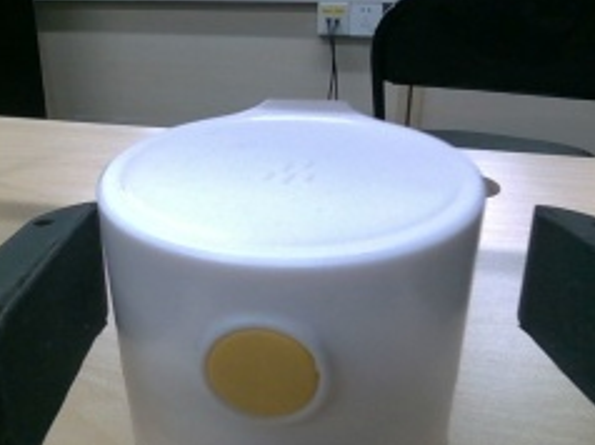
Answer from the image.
**If you crop this photo a little at a time from the top edge, which of the white-lidded jar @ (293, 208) or the yellow disc gets cut off first?**
The white-lidded jar.

**Cropping slivers off the image's upper edge, which object is lost sooner, the yellow disc or the white-lidded jar?**
The white-lidded jar.

